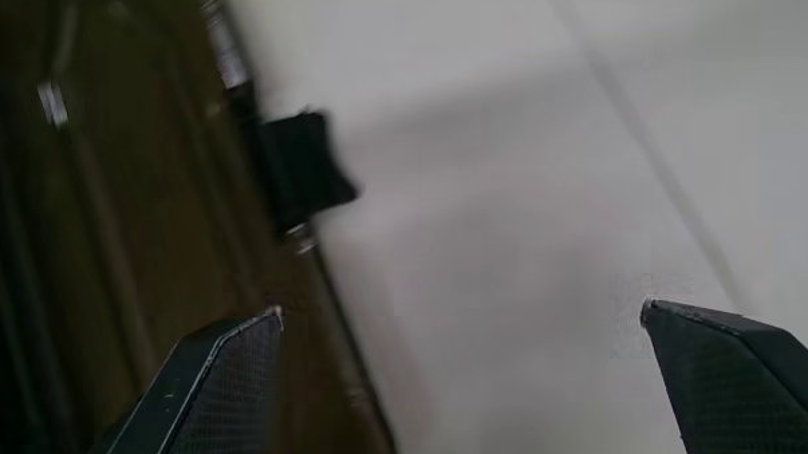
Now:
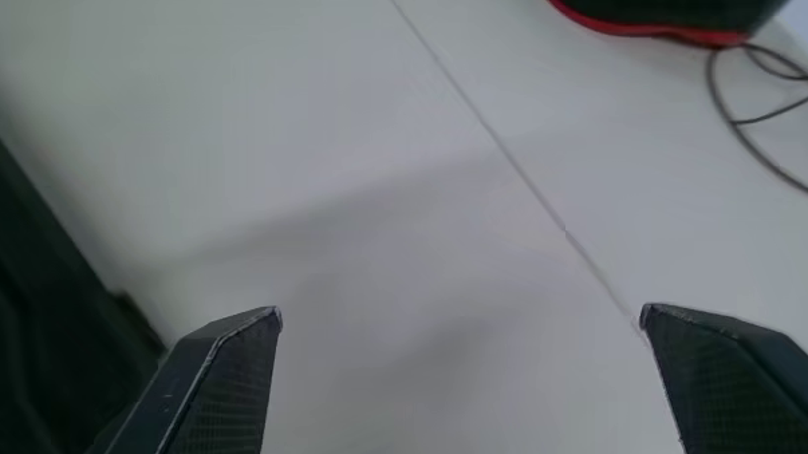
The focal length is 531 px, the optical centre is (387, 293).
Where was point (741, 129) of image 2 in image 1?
out of view
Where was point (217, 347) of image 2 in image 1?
on the gripper
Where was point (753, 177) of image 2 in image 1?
out of view
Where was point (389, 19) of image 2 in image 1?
out of view
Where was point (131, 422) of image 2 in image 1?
on the gripper
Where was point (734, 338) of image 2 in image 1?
on the gripper
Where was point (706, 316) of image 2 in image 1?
on the gripper
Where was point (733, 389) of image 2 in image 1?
on the gripper
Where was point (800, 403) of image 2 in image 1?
on the gripper
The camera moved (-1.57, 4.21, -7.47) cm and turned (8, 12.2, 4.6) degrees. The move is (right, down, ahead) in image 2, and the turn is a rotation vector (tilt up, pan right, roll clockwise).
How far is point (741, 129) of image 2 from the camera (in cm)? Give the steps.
Same point in image 1: out of view, so can't triangulate
Depth ≈ 43.0 cm
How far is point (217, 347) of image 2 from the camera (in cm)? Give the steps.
Same point in image 1: it moves with the camera, so can't triangulate
Depth ≈ 7.3 cm
